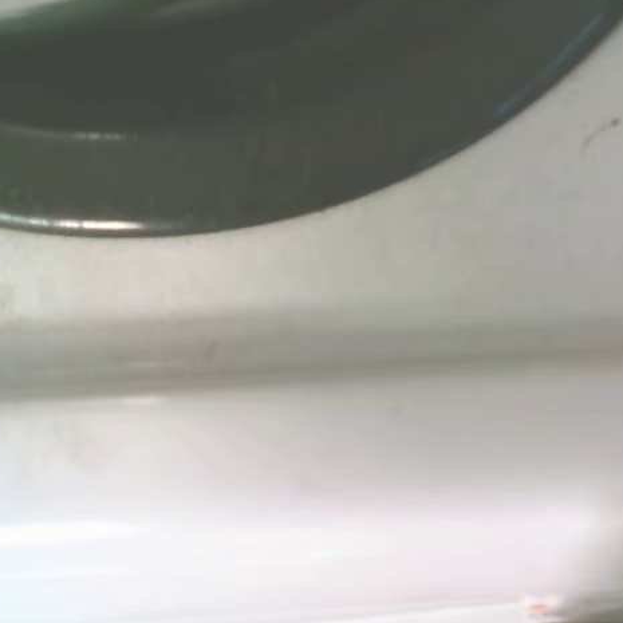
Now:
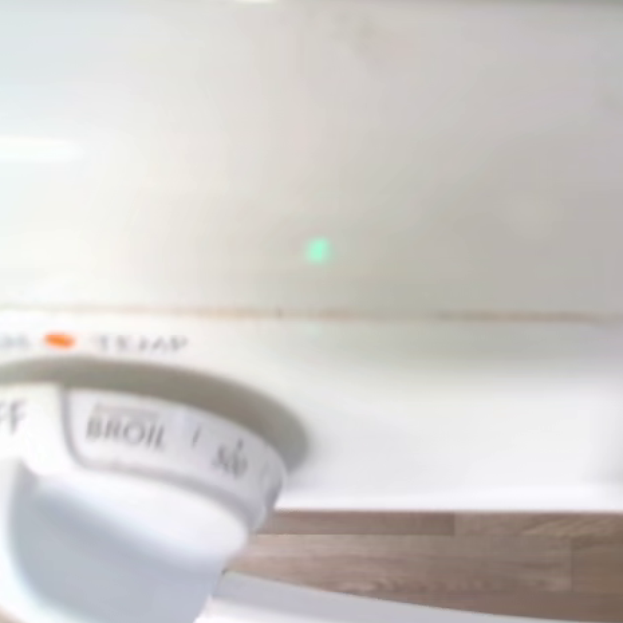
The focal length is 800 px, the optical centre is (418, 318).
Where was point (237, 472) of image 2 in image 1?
out of view
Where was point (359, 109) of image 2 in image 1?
[76, 512]
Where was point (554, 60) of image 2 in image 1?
[251, 452]
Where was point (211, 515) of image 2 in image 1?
out of view
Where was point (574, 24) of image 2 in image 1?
[268, 416]
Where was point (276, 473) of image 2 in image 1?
out of view
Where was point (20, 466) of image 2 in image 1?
out of view
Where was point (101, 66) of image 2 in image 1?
out of view
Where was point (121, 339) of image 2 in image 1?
out of view
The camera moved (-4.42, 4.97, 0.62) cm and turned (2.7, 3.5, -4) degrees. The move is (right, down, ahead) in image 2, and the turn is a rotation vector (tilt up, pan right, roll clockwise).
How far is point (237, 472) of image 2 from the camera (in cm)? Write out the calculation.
Same point in image 1: out of view, so can't triangulate
Depth ~ 13.0 cm
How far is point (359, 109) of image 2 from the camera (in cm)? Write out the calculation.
Same point in image 1: (76, 512)
Lens distortion: small
Without the rotation = (76, 512) rotated by (-2.7, -3.5, 4) degrees = (-3, 532)
Disparity in y = 532 - 109 = 423 px
Pixels from centre = 532 - 318 = 214 px
Depth = (focal length * move down - pixels from centre * move ahead) / disparity = (800 * 4.97 - 214 * 0.62) / 423 = (3976 - 132.68) / 423 = 3843.32 / 423 = 9.1 cm
